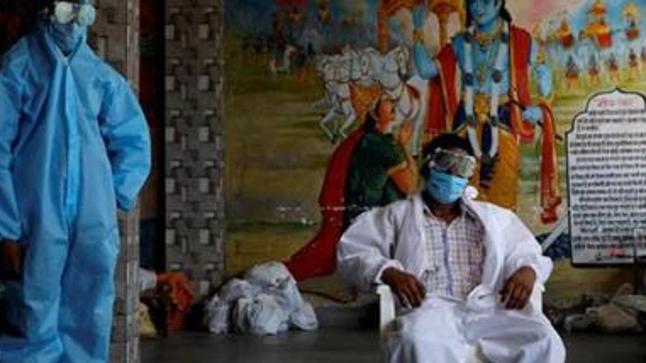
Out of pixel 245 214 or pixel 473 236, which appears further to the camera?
pixel 245 214

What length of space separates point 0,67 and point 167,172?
20.3 feet

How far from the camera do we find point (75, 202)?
4623mm

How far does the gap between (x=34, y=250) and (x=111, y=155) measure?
589mm

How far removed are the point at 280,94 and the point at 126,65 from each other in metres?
4.35

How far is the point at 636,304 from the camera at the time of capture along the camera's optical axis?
301 inches

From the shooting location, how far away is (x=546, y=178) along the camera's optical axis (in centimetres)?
1087

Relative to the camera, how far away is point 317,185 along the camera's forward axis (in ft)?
35.9

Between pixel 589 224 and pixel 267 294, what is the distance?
295cm

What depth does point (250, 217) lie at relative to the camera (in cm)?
1096

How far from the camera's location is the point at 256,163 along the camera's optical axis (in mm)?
10967

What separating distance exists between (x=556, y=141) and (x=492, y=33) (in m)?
1.13

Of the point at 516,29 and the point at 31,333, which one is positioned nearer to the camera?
the point at 31,333

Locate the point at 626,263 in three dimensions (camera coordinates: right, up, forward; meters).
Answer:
(2.70, -0.73, 10.82)

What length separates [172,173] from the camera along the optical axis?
10813mm

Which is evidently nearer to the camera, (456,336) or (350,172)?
(456,336)

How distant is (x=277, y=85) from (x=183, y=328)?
2321 mm

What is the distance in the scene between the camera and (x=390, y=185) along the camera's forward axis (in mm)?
10882

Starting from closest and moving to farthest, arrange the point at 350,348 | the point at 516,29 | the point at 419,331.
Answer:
the point at 419,331
the point at 350,348
the point at 516,29

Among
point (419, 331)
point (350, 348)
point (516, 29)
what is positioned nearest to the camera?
point (419, 331)

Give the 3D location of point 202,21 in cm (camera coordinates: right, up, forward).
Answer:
(-107, 142, 1077)

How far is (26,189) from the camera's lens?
178 inches

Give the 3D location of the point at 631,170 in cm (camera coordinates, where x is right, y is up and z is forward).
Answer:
(275, 10, 1084)
